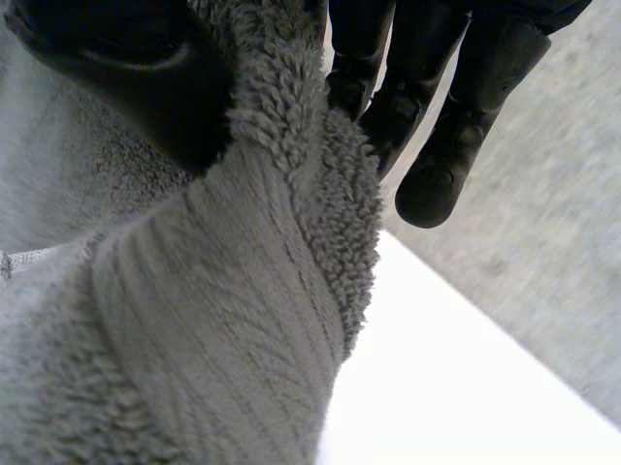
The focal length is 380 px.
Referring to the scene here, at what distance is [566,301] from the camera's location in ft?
1.729

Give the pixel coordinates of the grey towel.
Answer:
[223, 321]

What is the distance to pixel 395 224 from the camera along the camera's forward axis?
68.0 centimetres

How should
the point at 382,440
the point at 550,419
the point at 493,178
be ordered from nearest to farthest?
1. the point at 382,440
2. the point at 550,419
3. the point at 493,178

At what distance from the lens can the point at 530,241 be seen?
54.8cm

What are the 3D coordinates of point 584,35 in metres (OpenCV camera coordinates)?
(0.356, -0.250, 0.486)

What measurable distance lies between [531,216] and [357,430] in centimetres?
40.4

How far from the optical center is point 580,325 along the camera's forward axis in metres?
0.519

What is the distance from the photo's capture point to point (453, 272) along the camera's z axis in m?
0.623

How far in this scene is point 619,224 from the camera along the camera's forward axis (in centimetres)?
48.2

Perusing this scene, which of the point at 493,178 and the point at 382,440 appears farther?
the point at 493,178

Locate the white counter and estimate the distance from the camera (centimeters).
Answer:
(456, 388), 41.6 centimeters

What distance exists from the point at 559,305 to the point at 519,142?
0.237 meters

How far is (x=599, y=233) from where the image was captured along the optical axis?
0.497 metres

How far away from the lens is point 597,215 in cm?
49.6

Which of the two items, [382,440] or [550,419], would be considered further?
[550,419]

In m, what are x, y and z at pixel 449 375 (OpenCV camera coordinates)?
(0.162, 0.166, 0.432)

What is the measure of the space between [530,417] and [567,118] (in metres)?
0.381

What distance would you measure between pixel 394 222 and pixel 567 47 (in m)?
0.346
